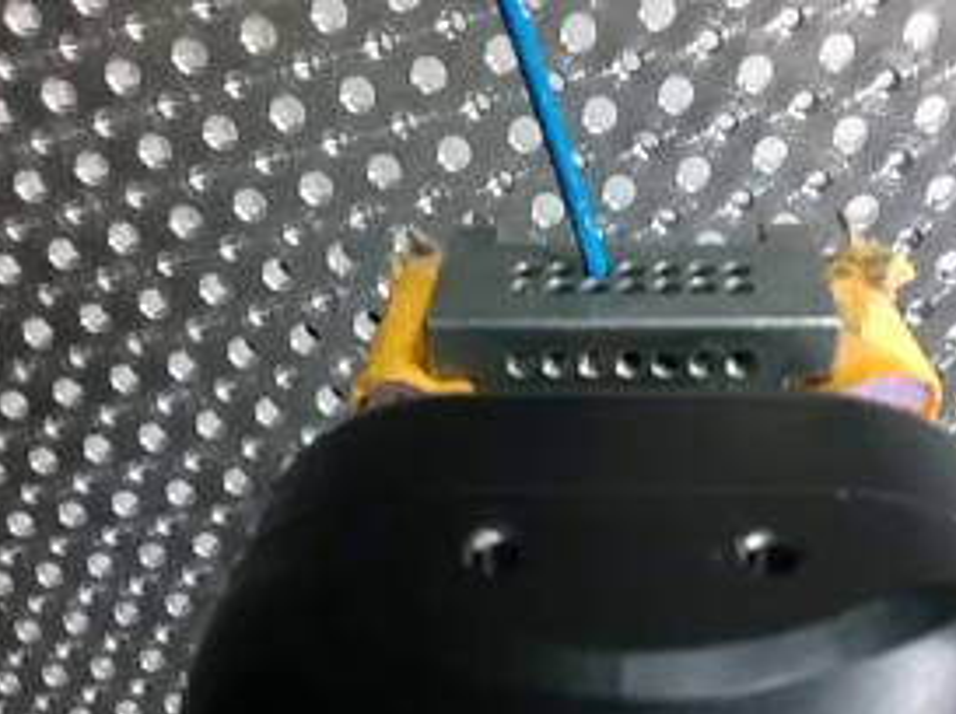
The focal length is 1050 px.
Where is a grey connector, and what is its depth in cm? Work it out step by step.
Position in the image: (625, 344)
Endpoints: (428, 315), (834, 308)
Size in the image = sqrt((834 - 428)**2 + (315 - 308)**2) = 406 px
Physical size ~ 4.6 cm
Distance = focal length * physical size / size in the image = 1050 * 4.6 / 406 = 11.9 cm
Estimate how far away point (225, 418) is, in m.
0.324
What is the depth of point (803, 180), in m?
0.274
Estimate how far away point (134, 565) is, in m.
0.353
